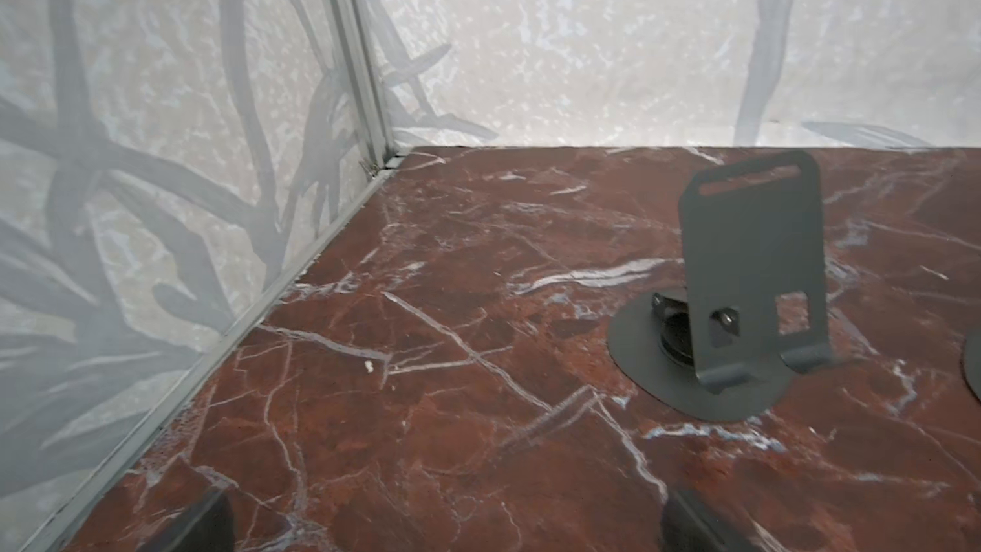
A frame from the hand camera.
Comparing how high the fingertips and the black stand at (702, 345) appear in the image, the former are lower.
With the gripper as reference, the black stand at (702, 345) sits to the right.
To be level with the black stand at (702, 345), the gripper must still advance 3.3 in.
